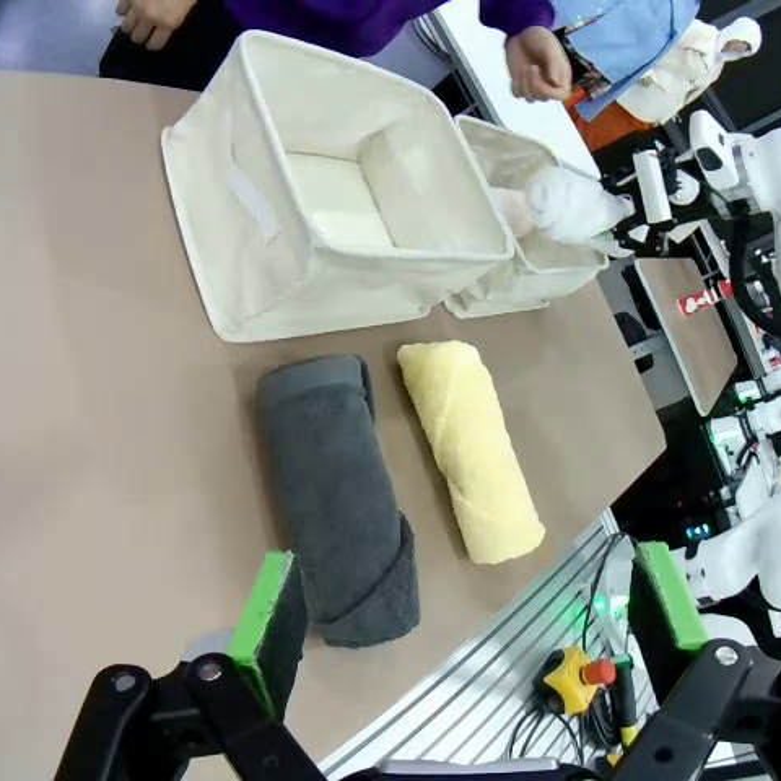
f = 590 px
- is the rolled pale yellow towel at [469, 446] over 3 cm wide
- yes
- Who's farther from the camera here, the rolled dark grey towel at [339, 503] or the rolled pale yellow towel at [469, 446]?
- the rolled pale yellow towel
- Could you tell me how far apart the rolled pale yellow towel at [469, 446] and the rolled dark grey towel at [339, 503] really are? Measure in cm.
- about 17.8 cm
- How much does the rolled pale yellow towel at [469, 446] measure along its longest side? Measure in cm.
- about 21.6 cm
